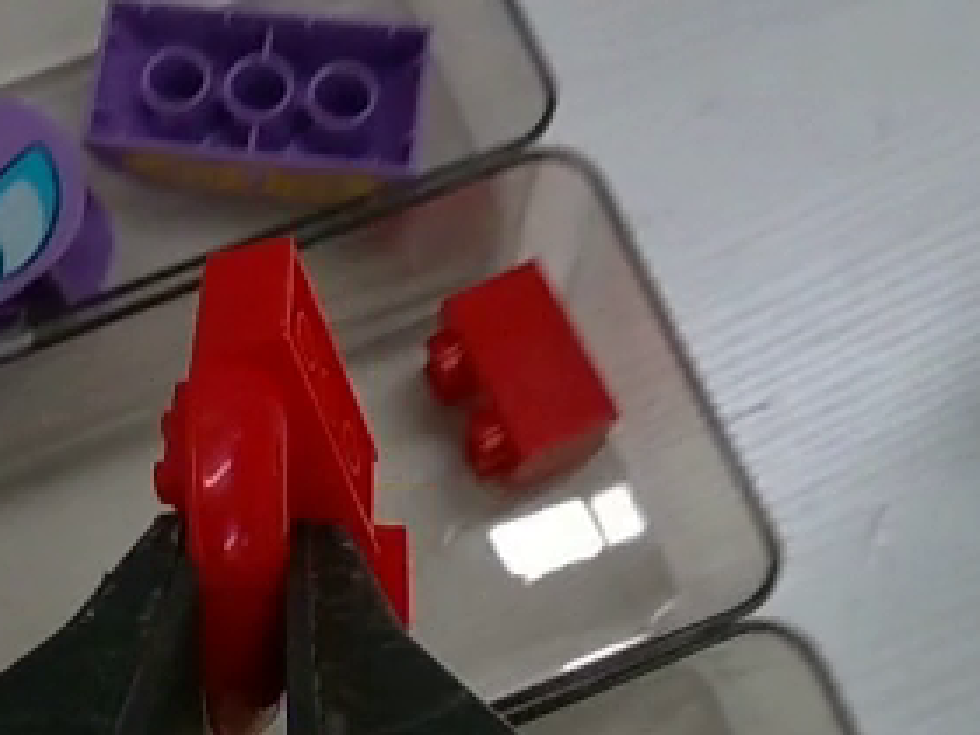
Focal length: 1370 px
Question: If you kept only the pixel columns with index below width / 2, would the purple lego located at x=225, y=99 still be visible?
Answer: yes

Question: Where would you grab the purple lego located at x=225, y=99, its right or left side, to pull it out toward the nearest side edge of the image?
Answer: left

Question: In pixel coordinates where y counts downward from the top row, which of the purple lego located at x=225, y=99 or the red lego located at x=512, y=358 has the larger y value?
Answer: the red lego

